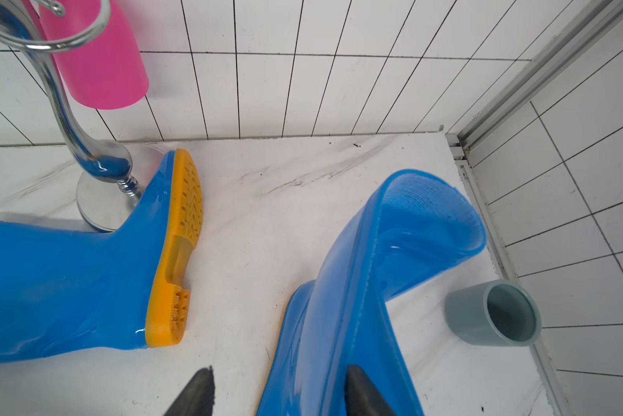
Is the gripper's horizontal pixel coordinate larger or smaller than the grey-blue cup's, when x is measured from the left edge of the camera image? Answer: smaller
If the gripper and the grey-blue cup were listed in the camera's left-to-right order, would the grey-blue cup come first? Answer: no
